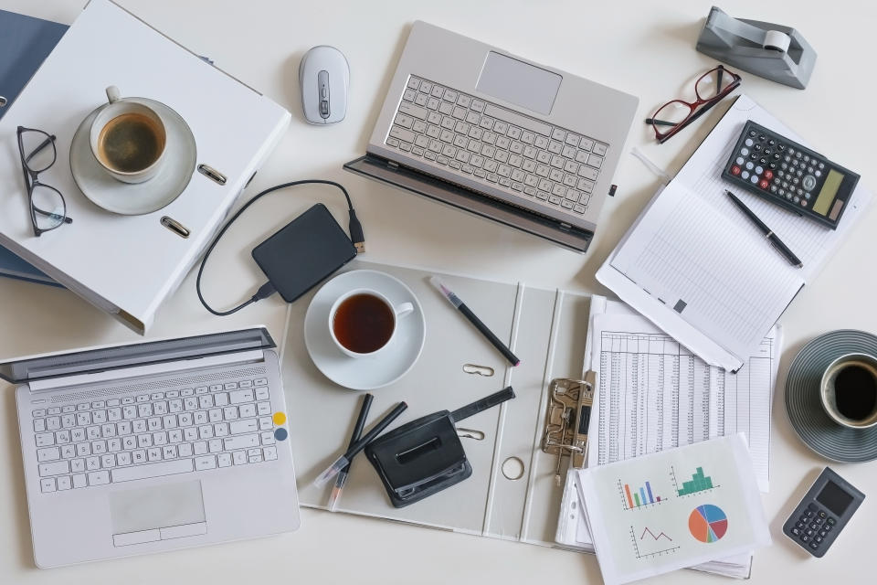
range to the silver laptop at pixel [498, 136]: 1.27 meters
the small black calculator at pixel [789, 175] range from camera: 1.35 meters
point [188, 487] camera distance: 1.30 meters
